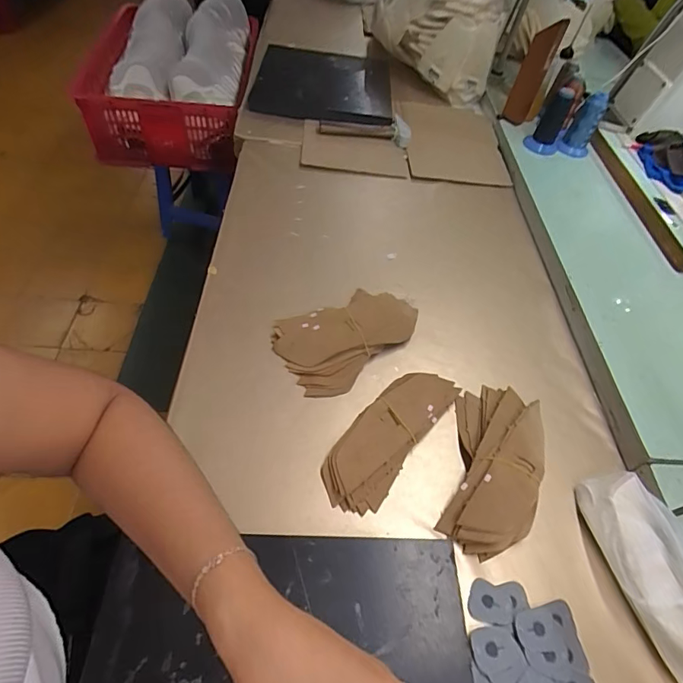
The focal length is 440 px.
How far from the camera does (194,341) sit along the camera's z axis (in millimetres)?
583

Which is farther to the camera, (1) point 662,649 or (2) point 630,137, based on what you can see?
(2) point 630,137

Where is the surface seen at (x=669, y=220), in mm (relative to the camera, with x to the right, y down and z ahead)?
(552, -203, 740)

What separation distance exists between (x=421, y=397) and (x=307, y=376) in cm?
13.8

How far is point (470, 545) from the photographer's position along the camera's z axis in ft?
1.411

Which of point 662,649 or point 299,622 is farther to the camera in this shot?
point 662,649

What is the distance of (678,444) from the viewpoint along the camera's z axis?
50.8 cm

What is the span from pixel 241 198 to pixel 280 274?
0.165 meters

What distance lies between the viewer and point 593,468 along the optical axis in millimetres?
512

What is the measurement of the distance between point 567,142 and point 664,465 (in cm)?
68.7

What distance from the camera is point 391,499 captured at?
1.503 feet

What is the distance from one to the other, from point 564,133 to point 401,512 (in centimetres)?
83.3

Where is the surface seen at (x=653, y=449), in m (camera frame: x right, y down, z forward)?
(0.355, 0.122, 0.500)

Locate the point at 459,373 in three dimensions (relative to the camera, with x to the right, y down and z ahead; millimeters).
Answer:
(152, 41, 566)

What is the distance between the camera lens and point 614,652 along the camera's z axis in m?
0.399

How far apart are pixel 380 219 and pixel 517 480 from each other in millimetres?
473

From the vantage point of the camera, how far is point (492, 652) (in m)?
0.384

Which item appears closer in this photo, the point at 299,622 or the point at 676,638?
the point at 299,622

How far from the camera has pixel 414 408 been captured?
50.6cm

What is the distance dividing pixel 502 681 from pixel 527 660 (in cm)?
3.0

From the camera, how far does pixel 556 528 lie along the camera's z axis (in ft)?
1.525

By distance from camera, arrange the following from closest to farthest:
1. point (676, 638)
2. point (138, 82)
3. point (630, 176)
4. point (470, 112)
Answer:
point (676, 638) → point (630, 176) → point (470, 112) → point (138, 82)

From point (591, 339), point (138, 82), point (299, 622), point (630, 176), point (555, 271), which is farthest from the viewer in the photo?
point (138, 82)
